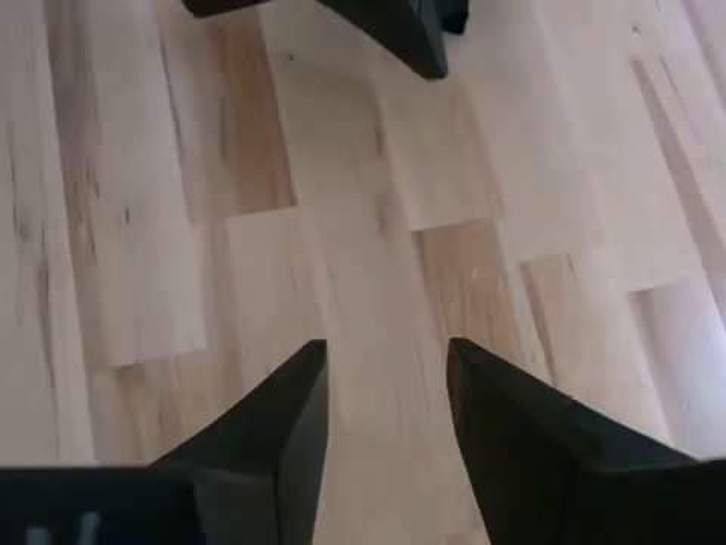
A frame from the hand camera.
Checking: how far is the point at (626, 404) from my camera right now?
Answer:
20.8 centimetres
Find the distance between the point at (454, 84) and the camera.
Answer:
22.5 centimetres
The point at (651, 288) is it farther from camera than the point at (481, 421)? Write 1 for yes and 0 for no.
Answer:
1
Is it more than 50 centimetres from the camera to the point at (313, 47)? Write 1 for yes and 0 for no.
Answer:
0
